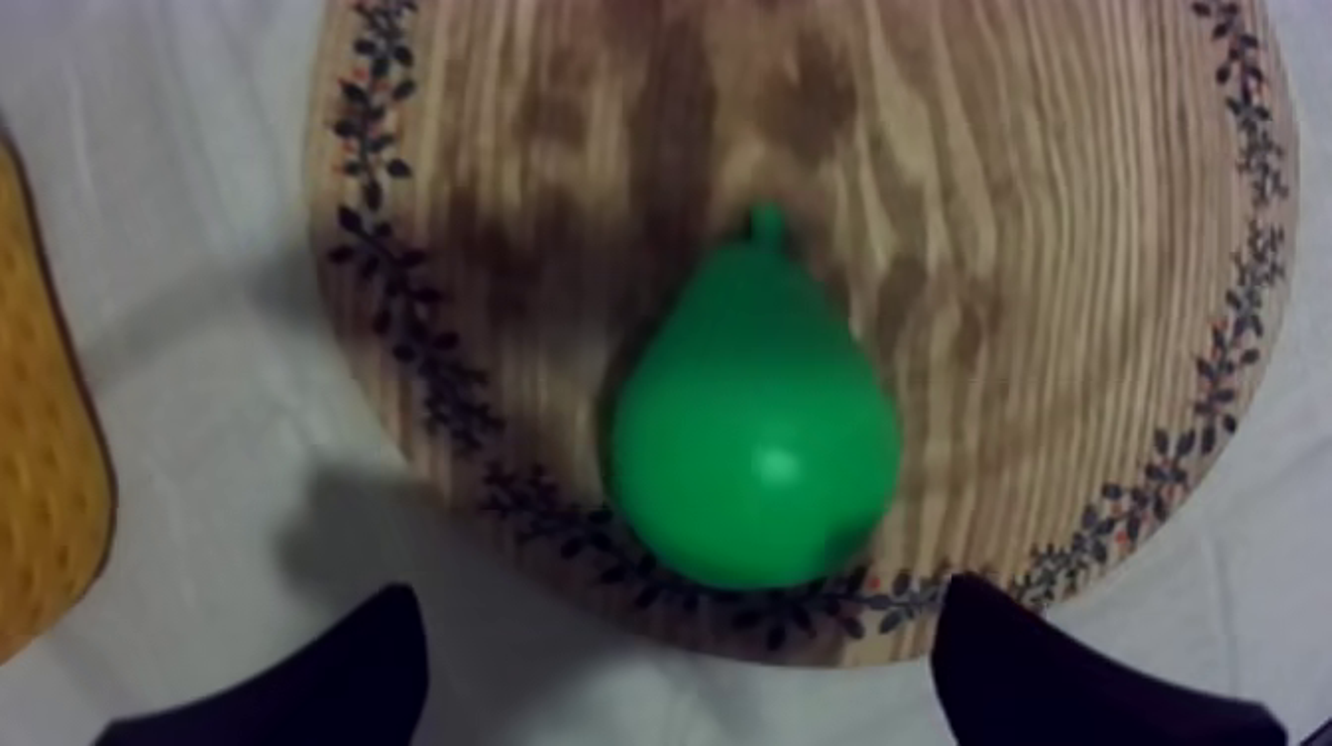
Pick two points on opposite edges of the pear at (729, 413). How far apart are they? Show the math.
Actual span ≈ 7.4 cm
Opposite edges: (670, 312), (826, 575)
Span in the image = √((826 - 670)² + (575 - 312)²) = 306 px
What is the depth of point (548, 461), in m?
0.22
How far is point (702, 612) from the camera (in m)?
0.23
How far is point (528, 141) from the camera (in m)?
0.21
